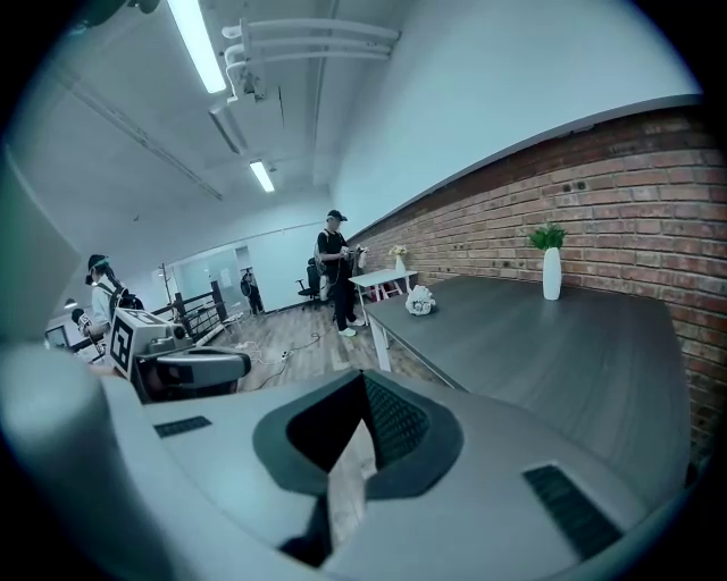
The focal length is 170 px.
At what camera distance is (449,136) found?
79.5 centimetres

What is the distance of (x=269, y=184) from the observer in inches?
120.55

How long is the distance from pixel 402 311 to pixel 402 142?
143.4 centimetres

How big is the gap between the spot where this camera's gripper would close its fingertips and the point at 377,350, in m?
1.021

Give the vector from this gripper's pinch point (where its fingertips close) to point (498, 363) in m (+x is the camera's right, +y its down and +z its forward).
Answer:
(0.332, 0.135, 0.223)

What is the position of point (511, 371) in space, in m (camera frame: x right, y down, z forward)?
(0.335, 0.193, 0.290)

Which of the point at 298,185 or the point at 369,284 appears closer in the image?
the point at 369,284

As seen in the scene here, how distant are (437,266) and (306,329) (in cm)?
238.7

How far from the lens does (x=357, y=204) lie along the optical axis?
2686mm

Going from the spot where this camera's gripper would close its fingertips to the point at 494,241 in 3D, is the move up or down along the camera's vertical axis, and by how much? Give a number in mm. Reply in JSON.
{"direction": "up", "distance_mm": 333}

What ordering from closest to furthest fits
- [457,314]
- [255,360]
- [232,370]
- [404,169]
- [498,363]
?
[232,370], [498,363], [457,314], [404,169], [255,360]

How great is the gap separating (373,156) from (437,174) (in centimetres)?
112.2

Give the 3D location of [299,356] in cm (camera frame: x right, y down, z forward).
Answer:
(-80.7, 89.9, 200.6)

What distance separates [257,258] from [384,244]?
3526 mm

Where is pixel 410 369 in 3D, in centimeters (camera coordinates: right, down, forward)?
(42.6, 74.7, 141.6)

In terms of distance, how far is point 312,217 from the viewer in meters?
4.354

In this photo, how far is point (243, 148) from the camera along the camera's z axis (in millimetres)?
1681

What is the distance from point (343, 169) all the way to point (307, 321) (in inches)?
119.43

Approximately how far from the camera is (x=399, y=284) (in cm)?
195.4

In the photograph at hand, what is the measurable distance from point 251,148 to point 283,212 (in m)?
2.217

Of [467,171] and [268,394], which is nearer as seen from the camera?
[268,394]

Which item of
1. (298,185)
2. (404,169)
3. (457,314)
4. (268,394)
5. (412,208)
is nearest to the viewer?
(268,394)

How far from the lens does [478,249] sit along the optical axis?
1.025 metres

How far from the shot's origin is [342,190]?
10.621 ft

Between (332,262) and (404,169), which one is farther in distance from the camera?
(332,262)

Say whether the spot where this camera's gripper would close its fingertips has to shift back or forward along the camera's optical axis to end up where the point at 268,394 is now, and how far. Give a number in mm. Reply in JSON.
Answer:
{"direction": "back", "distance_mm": 38}

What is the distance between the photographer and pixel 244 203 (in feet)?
12.532
